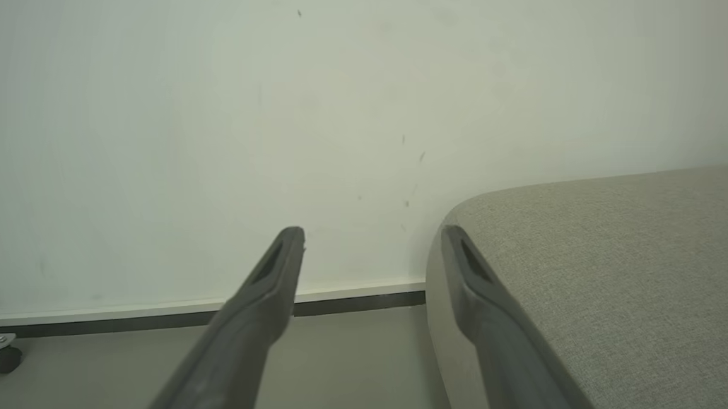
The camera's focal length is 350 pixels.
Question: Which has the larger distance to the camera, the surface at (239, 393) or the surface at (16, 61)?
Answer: the surface at (16, 61)

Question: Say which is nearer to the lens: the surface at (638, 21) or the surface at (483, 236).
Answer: the surface at (483, 236)

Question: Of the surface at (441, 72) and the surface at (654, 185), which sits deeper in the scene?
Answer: the surface at (441, 72)

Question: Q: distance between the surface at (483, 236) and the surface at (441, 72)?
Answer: 29.0 centimetres

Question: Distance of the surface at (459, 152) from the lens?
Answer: 60.1 centimetres

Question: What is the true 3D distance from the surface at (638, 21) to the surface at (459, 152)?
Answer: 34.2 centimetres

